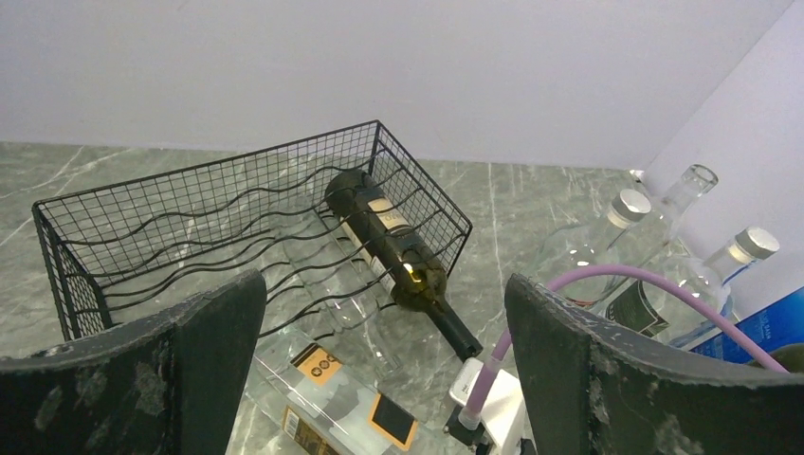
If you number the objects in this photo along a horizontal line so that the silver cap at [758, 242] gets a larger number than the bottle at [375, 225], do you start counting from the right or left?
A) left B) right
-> A
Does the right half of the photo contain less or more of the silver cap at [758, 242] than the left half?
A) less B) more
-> B
